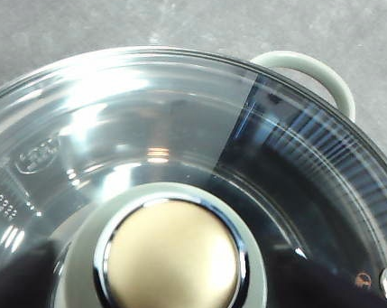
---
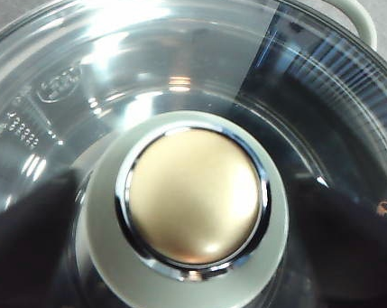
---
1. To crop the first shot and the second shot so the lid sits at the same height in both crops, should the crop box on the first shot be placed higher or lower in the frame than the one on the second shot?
Lower.
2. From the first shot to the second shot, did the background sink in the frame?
No.
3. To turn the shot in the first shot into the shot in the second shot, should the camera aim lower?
Yes.
